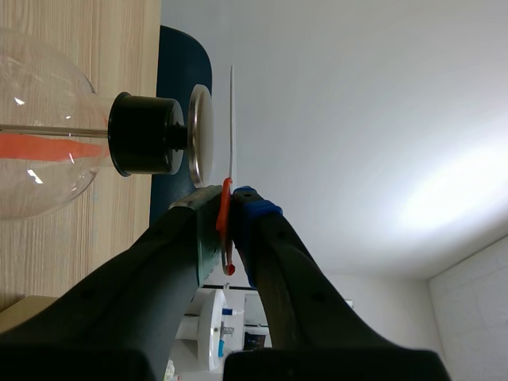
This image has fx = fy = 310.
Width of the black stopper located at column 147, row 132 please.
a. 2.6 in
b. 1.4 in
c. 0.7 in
b.
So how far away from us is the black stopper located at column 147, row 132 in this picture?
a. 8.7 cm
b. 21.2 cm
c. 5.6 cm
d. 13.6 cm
d.
